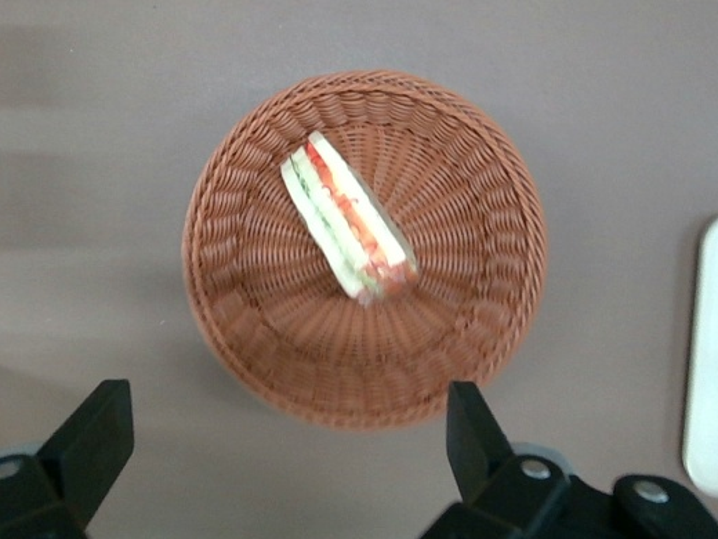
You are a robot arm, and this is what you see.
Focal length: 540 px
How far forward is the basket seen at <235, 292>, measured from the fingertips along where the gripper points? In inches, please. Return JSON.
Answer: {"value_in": 11.7}
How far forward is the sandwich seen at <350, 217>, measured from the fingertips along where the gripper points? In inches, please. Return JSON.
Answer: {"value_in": 8.9}
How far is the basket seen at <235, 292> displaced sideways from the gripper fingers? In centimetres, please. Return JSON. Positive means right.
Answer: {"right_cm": -7.2}
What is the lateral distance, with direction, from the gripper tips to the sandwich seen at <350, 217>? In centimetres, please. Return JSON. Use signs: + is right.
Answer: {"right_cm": 2.5}
